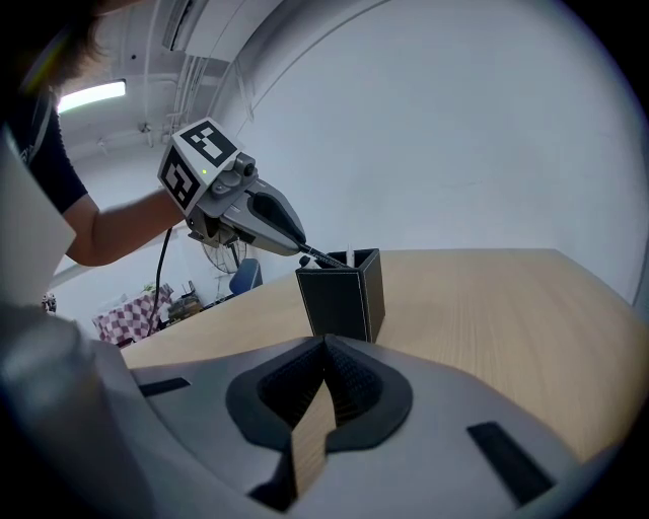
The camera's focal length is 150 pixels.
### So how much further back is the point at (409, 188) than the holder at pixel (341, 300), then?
The distance from the camera to the point at (409, 188) exceeds that to the holder at pixel (341, 300) by 36.1 cm.

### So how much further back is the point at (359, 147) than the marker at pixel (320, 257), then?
The distance from the camera to the point at (359, 147) exceeds that to the marker at pixel (320, 257) by 38.7 cm.

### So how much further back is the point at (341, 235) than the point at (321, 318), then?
The distance from the camera to the point at (341, 235) exceeds that to the point at (321, 318) by 62.3 cm.

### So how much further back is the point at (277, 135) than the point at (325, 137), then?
The distance from the camera to the point at (277, 135) exceeds that to the point at (325, 137) by 20.6 cm.

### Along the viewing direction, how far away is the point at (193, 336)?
The camera is separated from the point at (193, 336) by 26.0 cm.

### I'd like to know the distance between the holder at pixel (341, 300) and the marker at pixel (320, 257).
The segment joining the holder at pixel (341, 300) and the marker at pixel (320, 257) has a length of 6.4 cm.

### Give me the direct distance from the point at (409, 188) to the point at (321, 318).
Straight-line distance, the point at (409, 188) to the point at (321, 318): 59.0 cm.

